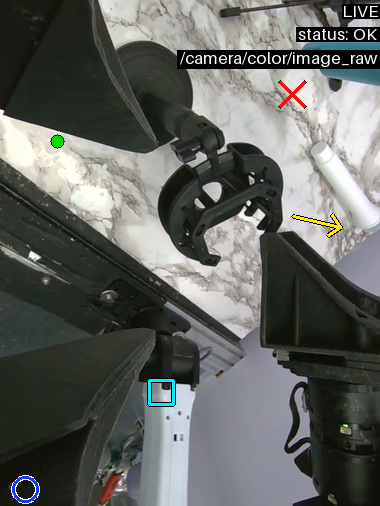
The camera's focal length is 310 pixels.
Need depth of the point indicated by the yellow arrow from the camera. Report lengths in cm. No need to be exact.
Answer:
Approx. 61 cm.
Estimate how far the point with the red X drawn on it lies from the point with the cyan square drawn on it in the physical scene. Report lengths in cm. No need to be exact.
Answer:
Approx. 44 cm.
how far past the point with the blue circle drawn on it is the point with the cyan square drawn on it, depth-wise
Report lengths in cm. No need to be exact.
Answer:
Approx. 36 cm.
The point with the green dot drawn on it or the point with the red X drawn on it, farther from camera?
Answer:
The point with the red X drawn on it.
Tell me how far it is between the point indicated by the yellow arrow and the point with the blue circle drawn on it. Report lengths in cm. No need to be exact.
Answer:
Approx. 65 cm.
